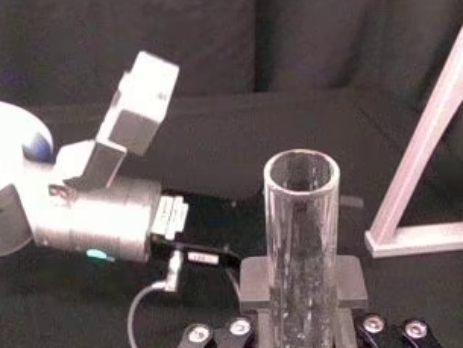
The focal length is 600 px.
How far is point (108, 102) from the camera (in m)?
0.828
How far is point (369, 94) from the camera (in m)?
0.867
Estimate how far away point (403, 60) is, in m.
0.869
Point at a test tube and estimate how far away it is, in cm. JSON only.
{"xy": [302, 178], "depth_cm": 15.5}
